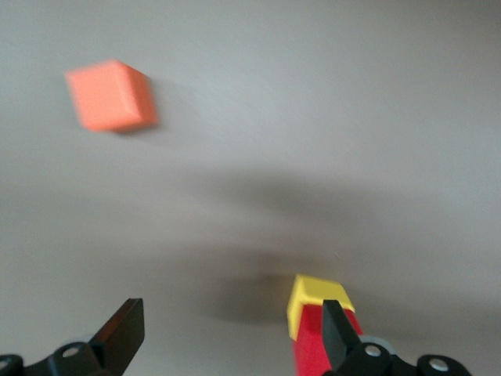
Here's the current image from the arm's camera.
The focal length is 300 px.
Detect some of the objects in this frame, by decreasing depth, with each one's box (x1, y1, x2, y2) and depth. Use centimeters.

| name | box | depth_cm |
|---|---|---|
| yellow block | [287, 274, 355, 340] | 30.5 |
| orange cube | [65, 60, 158, 132] | 26.4 |
| red block | [294, 305, 362, 376] | 24.6 |

